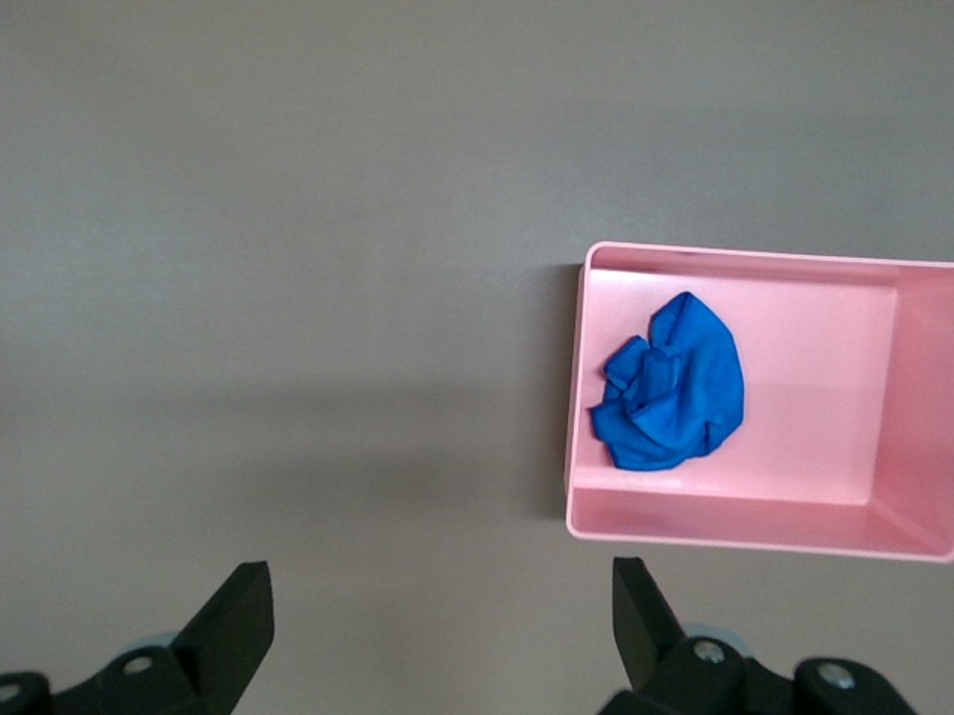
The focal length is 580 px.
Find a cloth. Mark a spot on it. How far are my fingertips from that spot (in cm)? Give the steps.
Where the fingertips would meet: at (442, 569), depth ≈ 16.4 cm
Cloth: at (671, 385), depth ≈ 52.6 cm
Forward = object depth - fingertip depth = 52.6 - 16.4 = 36.2 cm
Right of the fingertips ≈ 18.5 cm
Down from the fingertips ≈ -3.7 cm
Straight-line distance = √(forward² + right² + down²) = √(36.2² + 18.5² + (-3.7)²) = 40.8 cm
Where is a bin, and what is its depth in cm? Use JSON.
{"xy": [880, 525], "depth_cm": 53.0}
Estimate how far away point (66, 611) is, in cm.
60.9
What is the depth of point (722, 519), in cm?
52.4
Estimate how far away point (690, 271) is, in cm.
54.2
